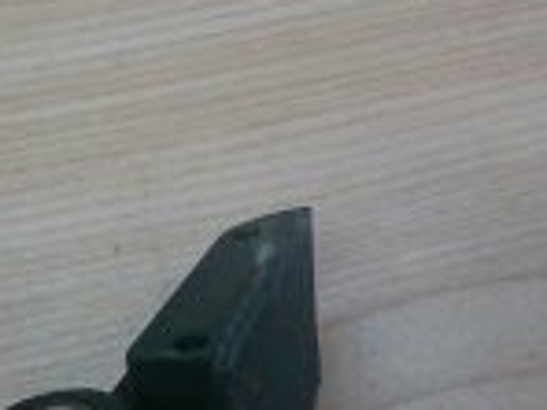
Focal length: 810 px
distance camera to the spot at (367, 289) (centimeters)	11.3
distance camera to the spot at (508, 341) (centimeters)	10.4
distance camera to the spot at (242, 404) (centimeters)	6.9
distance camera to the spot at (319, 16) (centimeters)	14.2
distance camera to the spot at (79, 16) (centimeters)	15.1
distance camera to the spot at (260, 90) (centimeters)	13.5
